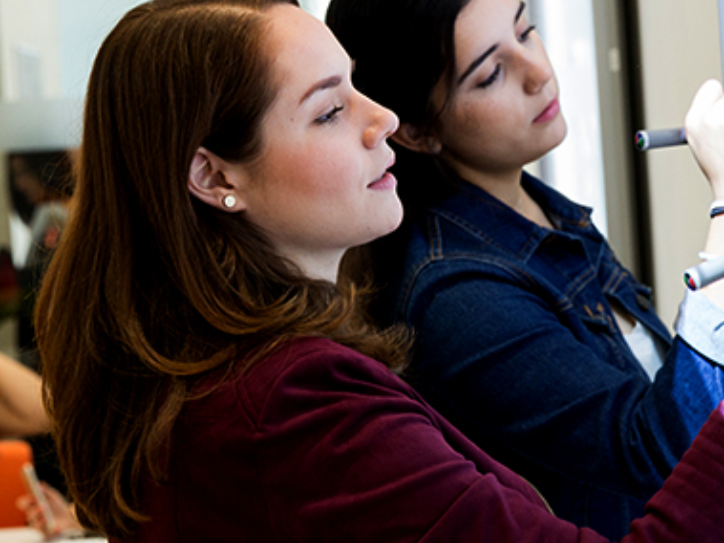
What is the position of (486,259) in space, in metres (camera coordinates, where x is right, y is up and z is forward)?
(0.10, 0.01, 1.11)

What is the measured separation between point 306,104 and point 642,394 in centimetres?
31

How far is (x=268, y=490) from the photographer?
863 mm

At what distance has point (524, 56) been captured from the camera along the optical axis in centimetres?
122

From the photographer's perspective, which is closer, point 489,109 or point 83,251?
point 83,251

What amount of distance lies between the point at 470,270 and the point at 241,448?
0.30 meters

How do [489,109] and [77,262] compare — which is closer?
[77,262]

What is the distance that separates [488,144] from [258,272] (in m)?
0.31

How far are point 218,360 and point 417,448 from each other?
150 millimetres

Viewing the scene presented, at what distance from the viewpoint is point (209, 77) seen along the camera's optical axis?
0.95 metres

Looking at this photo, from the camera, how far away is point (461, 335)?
1.06 metres

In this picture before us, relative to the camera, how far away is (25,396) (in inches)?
125

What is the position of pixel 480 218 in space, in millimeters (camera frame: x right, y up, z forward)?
(99, 44, 1160)

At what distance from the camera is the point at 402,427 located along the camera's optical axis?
0.84 metres

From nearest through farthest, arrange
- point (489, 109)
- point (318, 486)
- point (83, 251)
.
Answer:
1. point (318, 486)
2. point (83, 251)
3. point (489, 109)

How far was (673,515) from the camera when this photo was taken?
31.2 inches

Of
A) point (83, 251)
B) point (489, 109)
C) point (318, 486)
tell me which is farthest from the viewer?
point (489, 109)

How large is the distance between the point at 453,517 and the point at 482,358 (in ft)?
0.81

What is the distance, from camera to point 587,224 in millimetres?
1346

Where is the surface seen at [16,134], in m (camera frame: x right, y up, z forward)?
(-0.97, 0.39, 4.14)

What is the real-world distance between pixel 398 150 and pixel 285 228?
29cm

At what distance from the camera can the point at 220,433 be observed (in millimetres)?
871
